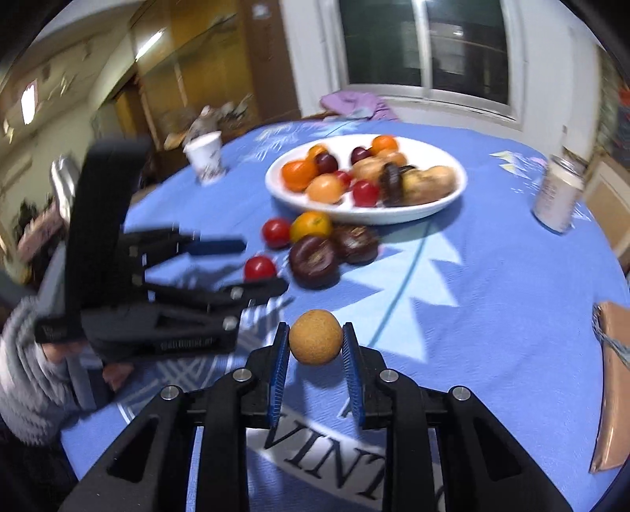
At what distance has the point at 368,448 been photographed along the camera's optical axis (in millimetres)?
104

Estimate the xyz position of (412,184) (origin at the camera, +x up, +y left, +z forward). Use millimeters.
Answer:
(84, -97, 221)

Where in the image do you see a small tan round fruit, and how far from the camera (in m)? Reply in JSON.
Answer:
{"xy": [315, 341], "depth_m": 0.103}

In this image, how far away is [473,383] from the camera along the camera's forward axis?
12.0cm

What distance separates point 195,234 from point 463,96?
1.54m

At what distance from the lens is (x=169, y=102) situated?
1.30 m

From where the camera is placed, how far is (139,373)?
15.2cm

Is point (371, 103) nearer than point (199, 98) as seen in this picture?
Yes

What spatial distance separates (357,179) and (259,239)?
0.441 ft

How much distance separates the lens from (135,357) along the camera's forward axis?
0.285ft

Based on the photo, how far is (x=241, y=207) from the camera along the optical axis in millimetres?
315

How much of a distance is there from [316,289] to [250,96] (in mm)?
1301

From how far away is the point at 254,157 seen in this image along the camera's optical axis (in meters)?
0.47

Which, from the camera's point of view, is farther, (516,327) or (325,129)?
(325,129)

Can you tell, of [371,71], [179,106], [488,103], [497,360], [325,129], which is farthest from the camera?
[179,106]

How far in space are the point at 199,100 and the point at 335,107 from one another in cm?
119.6

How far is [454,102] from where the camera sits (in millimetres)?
990

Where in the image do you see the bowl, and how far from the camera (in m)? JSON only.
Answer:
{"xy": [394, 217], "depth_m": 0.206}

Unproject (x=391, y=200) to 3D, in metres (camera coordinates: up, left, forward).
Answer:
(0.069, -0.075, 0.229)
